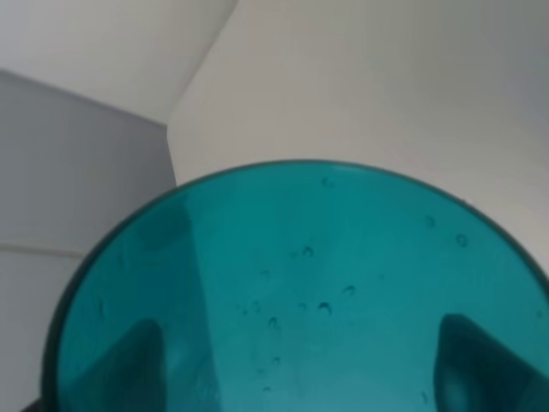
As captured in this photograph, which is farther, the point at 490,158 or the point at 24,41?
the point at 24,41

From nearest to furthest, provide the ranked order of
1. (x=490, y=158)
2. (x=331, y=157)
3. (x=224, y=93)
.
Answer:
(x=490, y=158), (x=331, y=157), (x=224, y=93)

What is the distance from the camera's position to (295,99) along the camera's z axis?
44.2 cm

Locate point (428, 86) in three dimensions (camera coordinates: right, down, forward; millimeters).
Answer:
(97, -74, 329)

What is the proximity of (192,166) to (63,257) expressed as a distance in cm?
16.4

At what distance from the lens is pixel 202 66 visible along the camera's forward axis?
1.918 ft

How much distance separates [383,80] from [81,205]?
36.4cm

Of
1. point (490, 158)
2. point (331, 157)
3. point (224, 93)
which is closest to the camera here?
point (490, 158)

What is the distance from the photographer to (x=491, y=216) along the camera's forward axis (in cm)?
27.9

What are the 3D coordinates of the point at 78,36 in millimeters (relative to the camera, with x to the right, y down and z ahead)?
(-189, -163, 512)

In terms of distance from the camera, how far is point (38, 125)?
55.4cm

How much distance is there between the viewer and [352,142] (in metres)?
0.375

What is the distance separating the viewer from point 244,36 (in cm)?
53.0

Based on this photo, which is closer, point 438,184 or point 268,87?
point 438,184

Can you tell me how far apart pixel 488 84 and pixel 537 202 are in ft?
0.246

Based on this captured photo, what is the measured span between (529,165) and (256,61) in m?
0.301

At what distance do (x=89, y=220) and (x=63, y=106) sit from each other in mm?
128

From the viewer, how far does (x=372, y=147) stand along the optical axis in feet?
1.174

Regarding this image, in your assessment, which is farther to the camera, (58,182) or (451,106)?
(58,182)

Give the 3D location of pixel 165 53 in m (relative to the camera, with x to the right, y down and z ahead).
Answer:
(-0.114, -0.158, 0.554)

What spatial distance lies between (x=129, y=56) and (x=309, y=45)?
0.687 feet

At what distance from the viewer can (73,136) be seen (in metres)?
0.577

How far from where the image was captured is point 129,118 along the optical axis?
62.7 cm
